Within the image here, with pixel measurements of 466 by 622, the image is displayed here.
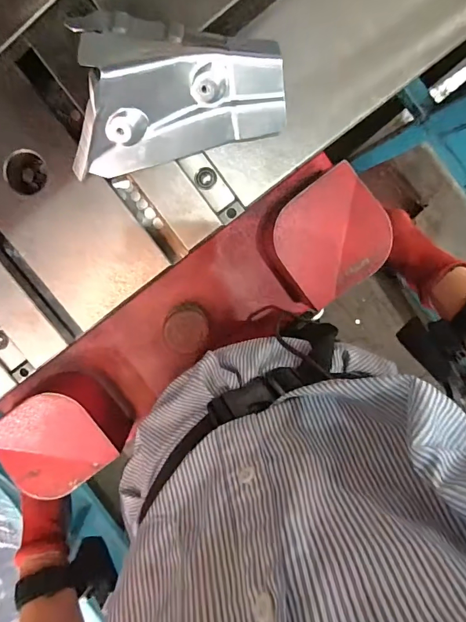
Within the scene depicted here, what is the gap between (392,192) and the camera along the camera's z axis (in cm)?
127.1

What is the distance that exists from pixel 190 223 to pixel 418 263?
245 mm

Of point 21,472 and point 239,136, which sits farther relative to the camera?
point 21,472

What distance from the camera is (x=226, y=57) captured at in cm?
37.0

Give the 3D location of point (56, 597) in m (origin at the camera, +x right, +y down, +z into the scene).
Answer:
(-0.190, 0.302, 0.427)

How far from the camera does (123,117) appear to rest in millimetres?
376

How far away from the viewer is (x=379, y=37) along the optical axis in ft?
1.349

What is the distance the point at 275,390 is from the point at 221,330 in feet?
0.701

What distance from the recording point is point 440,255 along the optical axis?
1.411 feet

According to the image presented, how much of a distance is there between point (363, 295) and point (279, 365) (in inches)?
40.36

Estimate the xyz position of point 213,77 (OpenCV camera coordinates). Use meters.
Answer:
(-0.021, -0.224, 0.377)

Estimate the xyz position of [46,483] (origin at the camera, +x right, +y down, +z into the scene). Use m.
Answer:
(-0.225, 0.203, 0.472)

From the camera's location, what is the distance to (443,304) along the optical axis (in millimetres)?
426

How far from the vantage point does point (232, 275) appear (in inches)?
20.96

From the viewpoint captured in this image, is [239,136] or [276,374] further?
[239,136]

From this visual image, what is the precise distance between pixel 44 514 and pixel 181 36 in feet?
1.743

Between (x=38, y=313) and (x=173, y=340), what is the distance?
163 millimetres

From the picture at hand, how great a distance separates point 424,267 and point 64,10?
45.7 cm

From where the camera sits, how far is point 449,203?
1244mm

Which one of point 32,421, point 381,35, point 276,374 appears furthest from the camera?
point 32,421

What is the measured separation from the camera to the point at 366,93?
16.58 inches

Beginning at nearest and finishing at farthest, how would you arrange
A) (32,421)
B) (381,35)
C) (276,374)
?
(276,374)
(381,35)
(32,421)
